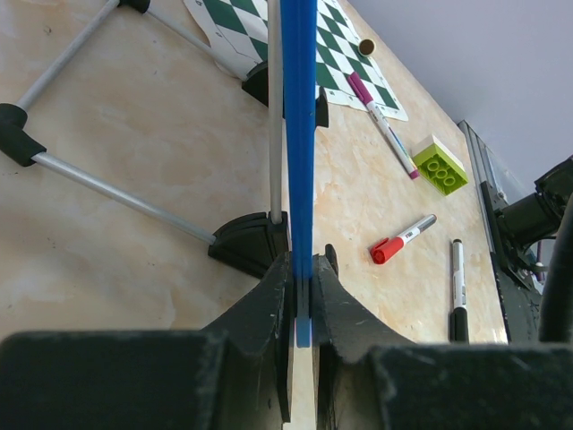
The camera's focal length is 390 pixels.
Input: Does the green brick located at (440,166) have a width smaller than 9cm?
Output: yes
Input: the spot where the marker located at (354,80) is: what camera-relative move (left/right, up/down, forward/back) gets the green brick located at (440,166) there? (Unit: cm)
Output: 10.2cm left, 10.0cm up and 0.3cm back
